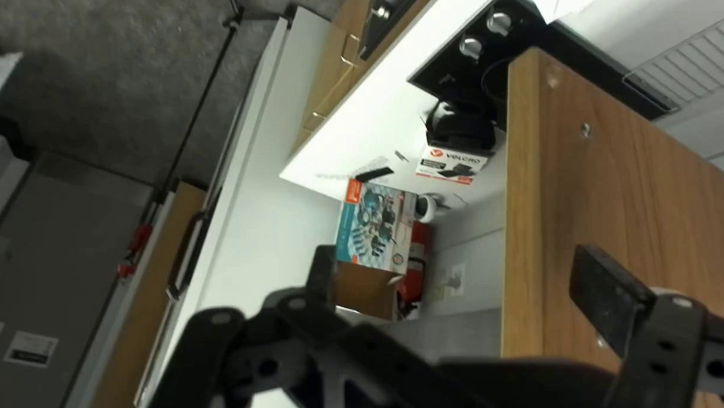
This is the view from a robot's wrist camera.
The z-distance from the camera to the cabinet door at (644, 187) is 23 cm.
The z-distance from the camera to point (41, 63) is 254 cm.
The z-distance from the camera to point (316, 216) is 147 cm.
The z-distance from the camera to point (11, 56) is 254 cm.
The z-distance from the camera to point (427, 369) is 9 cm.
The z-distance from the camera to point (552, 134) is 20 cm.
